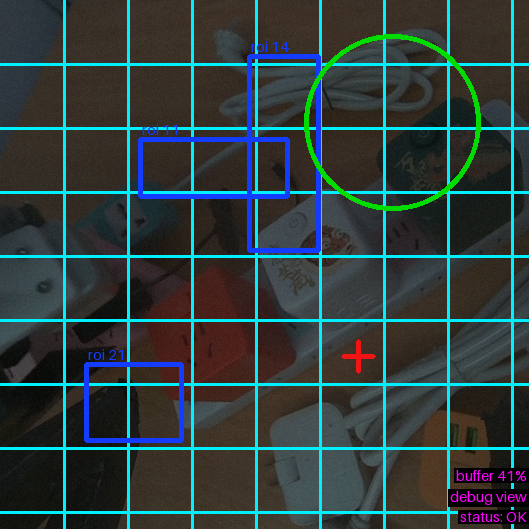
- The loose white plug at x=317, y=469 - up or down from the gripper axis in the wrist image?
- Down
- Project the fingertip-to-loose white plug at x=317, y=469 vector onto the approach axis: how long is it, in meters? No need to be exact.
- 0.12m
